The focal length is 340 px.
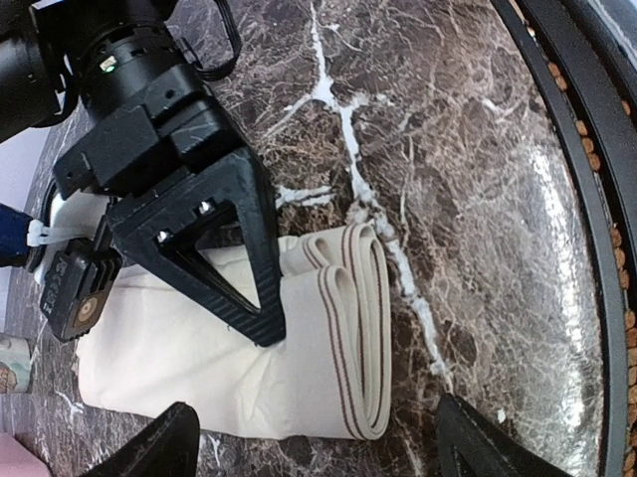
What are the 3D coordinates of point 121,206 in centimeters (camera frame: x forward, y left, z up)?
(12.1, 7.5, 1.3)

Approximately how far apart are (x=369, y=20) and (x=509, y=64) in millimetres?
95

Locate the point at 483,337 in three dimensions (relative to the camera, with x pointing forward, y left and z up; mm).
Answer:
(114, -65, -37)

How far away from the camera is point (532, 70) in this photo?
0.418 ft

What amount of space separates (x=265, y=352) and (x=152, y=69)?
0.432 ft

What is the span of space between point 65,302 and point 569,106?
0.831 feet

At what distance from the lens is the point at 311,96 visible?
0.188 m

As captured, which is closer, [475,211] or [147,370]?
[475,211]

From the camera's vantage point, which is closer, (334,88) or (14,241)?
(334,88)

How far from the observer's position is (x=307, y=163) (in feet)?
0.574

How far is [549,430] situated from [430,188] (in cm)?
11.1

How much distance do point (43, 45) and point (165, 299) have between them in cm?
15.1

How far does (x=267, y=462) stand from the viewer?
0.139 m

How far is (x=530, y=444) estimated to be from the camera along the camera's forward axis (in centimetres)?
9.2

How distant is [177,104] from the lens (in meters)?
0.097

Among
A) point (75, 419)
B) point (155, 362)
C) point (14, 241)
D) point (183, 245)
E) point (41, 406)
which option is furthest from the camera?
point (14, 241)

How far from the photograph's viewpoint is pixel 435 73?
0.502 ft

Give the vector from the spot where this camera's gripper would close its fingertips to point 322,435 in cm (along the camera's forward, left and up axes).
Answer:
(2.2, -0.2, -2.0)

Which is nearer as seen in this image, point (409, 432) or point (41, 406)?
point (409, 432)

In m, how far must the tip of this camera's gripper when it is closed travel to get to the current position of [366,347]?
0.034

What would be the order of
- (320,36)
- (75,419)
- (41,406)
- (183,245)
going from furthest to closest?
(41,406) → (75,419) → (320,36) → (183,245)

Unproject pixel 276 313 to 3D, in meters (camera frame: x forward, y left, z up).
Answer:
(0.135, 0.014, -0.030)

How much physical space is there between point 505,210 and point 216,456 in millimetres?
183

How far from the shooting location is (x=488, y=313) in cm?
11.5

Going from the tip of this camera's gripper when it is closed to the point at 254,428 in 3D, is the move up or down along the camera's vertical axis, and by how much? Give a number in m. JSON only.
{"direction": "down", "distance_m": 0.030}

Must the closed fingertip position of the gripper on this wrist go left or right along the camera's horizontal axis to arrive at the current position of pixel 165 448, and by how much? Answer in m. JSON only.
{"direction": "left", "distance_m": 0.038}

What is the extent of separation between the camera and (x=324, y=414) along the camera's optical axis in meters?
0.113
